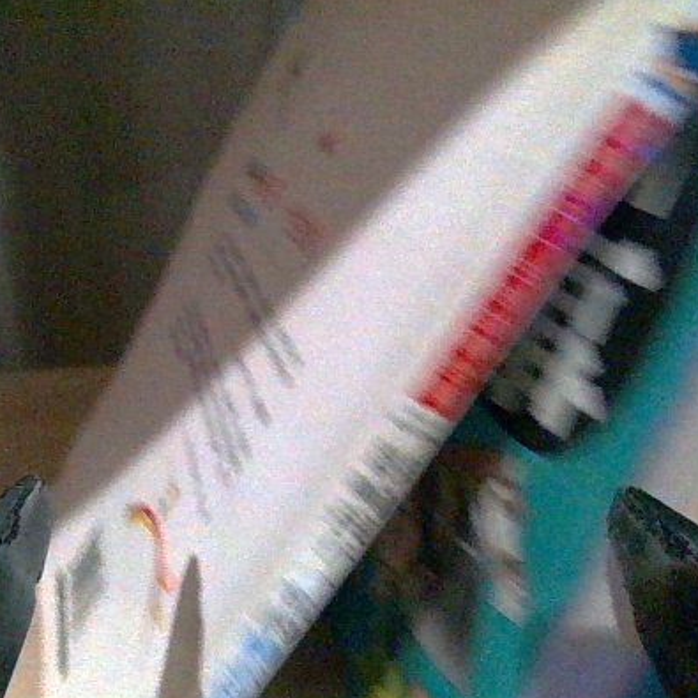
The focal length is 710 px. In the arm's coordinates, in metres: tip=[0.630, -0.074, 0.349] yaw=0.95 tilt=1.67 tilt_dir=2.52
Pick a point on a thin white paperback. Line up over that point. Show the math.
Thin white paperback: at (409, 334)
Spot straight below the gripper: (327, 512)
Offset right in the image ~ 0.012 m
Offset up in the image ~ 0.012 m
Image right, in the arm's axes = (cos(yaw), sin(yaw)) = (cos(0.95), sin(0.95)) = (0.582, 0.813)
Image up, in the arm's axes = (-sin(yaw), cos(yaw)) = (-0.813, 0.582)
Move = offset right * image right + offset up * image up = 0.012 * (0.582, 0.813) + 0.012 * (-0.813, 0.582) = (-0.003, 0.017) m
New position = tip + move = (0.630, -0.074) + (-0.003, 0.017) = (0.627, -0.057) m
Length of the move = sqrt((-0.003)**2 + 0.017**2) = 0.017 m
Lined up to begin with (within 0.02 m)? 0.017 < 0.02, so yes
